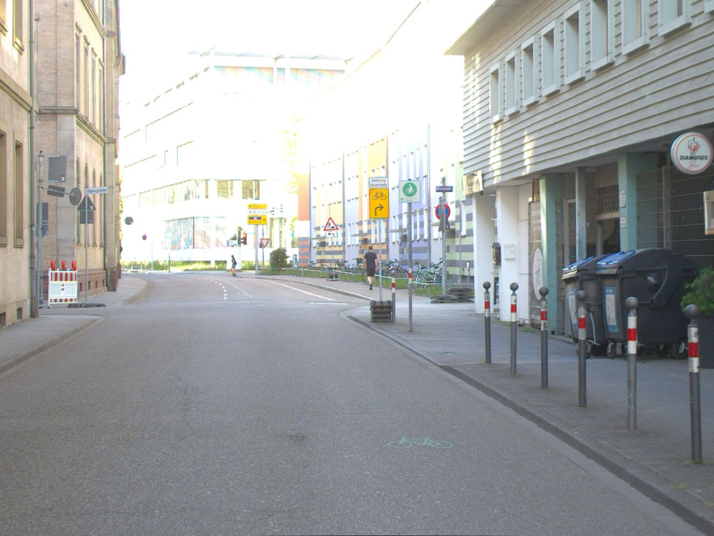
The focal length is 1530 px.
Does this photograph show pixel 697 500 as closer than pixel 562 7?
Yes

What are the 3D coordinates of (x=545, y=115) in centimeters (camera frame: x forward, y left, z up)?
(2891, -356, 288)

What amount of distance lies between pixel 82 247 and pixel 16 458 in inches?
1449

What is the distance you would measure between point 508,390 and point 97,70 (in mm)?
36620

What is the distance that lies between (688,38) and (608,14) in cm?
419

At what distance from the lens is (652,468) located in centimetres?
1079

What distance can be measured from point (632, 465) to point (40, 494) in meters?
4.13

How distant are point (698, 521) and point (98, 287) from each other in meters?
43.3

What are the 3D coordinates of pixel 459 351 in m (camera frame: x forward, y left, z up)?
(24.16, -1.62, -1.32)

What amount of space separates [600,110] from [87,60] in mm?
27319

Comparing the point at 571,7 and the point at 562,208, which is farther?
the point at 562,208

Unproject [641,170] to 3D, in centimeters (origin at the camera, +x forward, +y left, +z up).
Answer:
(2272, -424, 144)

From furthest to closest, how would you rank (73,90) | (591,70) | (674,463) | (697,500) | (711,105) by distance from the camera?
(73,90), (591,70), (711,105), (674,463), (697,500)

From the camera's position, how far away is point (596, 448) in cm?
1178

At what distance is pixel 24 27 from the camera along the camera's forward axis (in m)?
31.3

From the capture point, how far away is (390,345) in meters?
26.0

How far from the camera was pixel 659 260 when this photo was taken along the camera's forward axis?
64.3 feet

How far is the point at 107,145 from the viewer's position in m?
55.0

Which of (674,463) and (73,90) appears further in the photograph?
(73,90)

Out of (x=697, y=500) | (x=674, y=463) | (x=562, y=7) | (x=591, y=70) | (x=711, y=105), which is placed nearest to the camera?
(x=697, y=500)

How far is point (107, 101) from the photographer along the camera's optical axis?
182ft

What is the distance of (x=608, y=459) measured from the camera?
11.3 m

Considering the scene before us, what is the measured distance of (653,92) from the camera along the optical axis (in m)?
21.1
